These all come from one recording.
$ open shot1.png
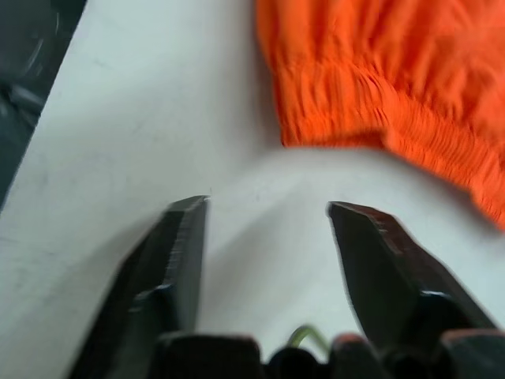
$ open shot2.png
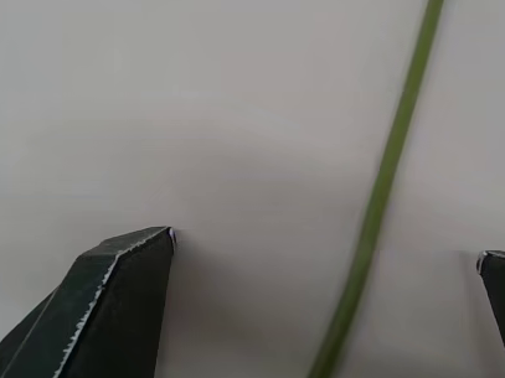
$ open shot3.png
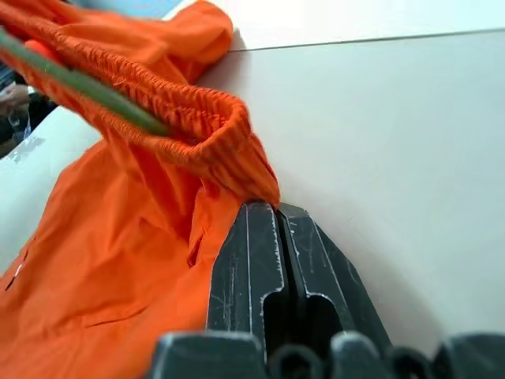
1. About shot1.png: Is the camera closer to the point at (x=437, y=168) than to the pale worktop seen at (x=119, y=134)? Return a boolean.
false
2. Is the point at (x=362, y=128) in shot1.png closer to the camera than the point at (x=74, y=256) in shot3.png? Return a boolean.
true
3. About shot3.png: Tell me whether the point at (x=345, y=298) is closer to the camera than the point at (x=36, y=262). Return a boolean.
true
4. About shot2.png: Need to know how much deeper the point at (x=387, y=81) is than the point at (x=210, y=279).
0.8 inches
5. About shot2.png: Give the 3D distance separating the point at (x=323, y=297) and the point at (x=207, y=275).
1.0 inches
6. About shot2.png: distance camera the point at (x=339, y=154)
4.5 inches
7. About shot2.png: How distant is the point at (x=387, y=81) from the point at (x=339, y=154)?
1.0 inches
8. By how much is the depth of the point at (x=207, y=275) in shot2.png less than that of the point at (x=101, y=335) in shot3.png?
2.4 inches
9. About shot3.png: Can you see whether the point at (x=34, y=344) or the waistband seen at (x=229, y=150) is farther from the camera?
the point at (x=34, y=344)
